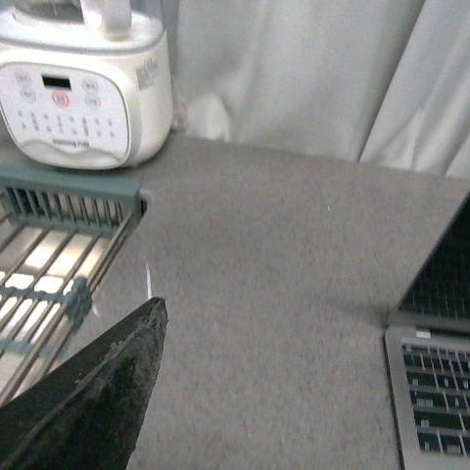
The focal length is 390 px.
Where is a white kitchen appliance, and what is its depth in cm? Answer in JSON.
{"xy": [74, 84], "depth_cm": 45.3}
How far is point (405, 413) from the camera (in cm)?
33.4
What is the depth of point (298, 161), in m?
0.660
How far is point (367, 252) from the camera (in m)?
0.502
